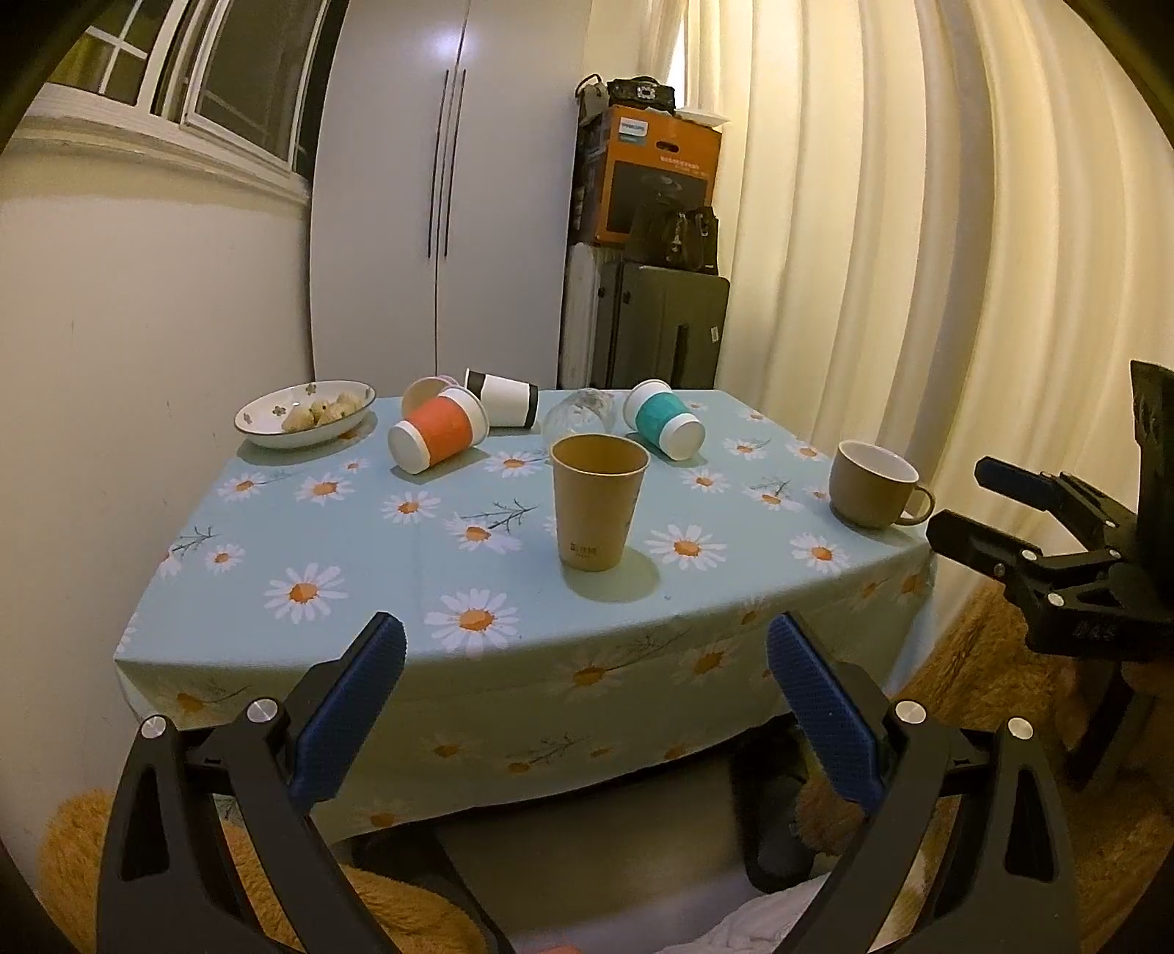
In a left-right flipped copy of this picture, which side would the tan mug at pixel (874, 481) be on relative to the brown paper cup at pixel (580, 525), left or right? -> Left.
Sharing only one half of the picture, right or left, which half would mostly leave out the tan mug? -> Left.
